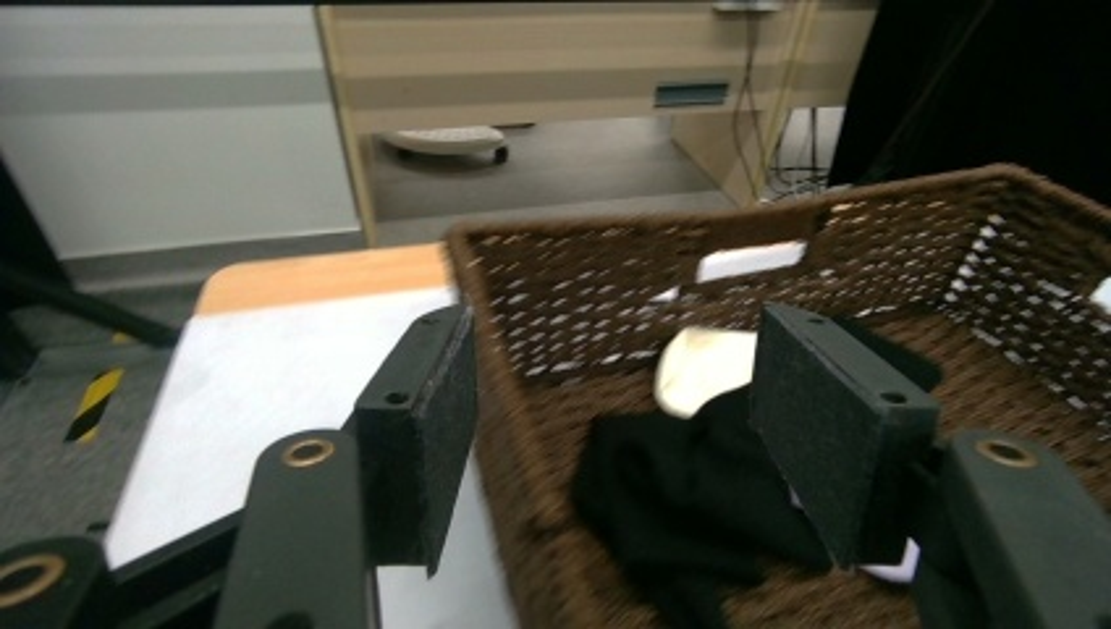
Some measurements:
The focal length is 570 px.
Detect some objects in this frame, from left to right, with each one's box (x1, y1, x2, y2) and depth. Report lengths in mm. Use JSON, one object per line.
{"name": "wooden desk", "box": [194, 244, 448, 317], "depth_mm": 489}
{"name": "wooden desk", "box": [317, 0, 878, 244], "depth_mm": 1323}
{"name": "white office chair base", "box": [383, 126, 508, 162], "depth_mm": 1925}
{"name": "brown wicker basket", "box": [448, 165, 1111, 629], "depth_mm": 396}
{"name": "black cloth", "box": [571, 320, 941, 629], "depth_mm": 269}
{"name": "cream fabric item", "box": [655, 328, 757, 419], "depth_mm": 354}
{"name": "black curtain", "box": [831, 0, 1111, 204], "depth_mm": 1316}

